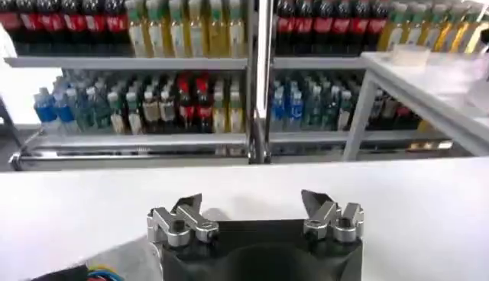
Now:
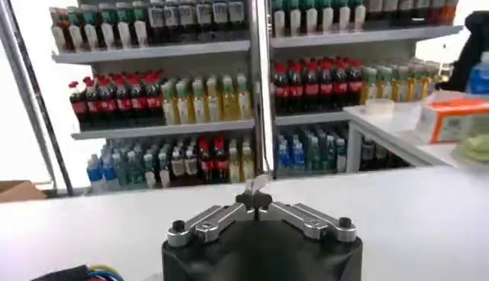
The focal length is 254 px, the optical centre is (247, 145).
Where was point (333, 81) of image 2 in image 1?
[351, 16]
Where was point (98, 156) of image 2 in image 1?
[49, 91]
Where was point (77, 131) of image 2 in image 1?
[13, 55]
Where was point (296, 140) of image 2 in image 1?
[295, 89]
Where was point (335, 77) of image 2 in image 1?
[355, 11]
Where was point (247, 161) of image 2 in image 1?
[236, 109]
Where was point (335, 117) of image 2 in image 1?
[346, 63]
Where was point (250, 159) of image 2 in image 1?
[239, 108]
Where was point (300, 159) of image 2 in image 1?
[297, 111]
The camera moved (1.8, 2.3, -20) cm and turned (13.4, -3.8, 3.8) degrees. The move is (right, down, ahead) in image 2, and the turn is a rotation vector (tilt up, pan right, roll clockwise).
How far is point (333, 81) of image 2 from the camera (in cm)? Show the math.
Same point in image 1: (351, 16)
Lens distortion: small
Without the rotation = (351, 16) rotated by (-13.4, 3.8, -3.8) degrees = (355, 75)
Shift in x = 355 - 333 = 22 px
Pixels from centre = 355 - 247 = 108 px
Depth = (focal length * move right - pixels from centre * move ahead) / shift = (254 * 1.8 - 108 * (-20)) / 22 = (457.2 - (-2160)) / 22 = 2617.2 / 22 = 119.0 cm
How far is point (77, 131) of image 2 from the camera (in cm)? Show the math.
Same point in image 1: (13, 55)
Lens distortion: small
Without the rotation = (13, 55) rotated by (-13.4, 3.8, -3.8) degrees = (49, 134)
Shift in x = 49 - 77 = -28 px
Pixels from centre = 49 - 247 = -198 px
Depth = (focal length * move right - pixels from centre * move ahead) / shift = (254 * 1.8 - (-198) * (-20)) / (-28) = (457.2 - 3960) / (-28) = -3502.8 / (-28) = 125.1 cm
